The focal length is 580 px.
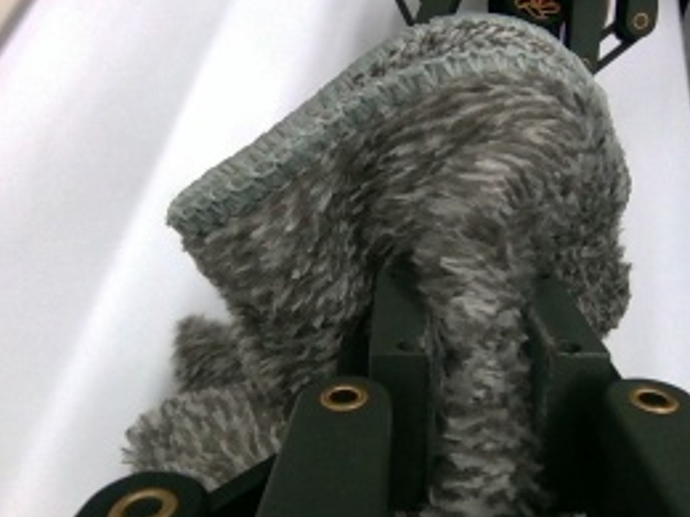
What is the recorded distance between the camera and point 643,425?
0.063 m

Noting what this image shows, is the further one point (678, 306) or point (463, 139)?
point (678, 306)

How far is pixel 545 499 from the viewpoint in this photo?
78 millimetres

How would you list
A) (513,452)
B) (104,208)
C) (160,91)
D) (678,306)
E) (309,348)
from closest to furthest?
1. (513,452)
2. (309,348)
3. (678,306)
4. (104,208)
5. (160,91)

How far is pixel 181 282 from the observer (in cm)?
22.2

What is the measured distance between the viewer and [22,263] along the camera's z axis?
0.742ft

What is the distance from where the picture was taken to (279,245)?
96 millimetres

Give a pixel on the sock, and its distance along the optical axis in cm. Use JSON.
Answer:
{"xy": [447, 189], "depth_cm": 9.0}

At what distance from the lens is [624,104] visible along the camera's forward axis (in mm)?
261

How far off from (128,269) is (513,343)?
0.576 feet

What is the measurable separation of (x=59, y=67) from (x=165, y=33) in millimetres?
48

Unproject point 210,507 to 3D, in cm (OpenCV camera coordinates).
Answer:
(-1.4, 2.7, 6.3)

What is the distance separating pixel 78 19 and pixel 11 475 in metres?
0.200

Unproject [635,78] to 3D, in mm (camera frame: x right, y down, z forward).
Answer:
(142, -89, 268)

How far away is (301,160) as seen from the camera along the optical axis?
9.3cm

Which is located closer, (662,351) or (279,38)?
(662,351)

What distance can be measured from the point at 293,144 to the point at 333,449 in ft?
0.163

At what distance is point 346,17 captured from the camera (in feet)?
0.933
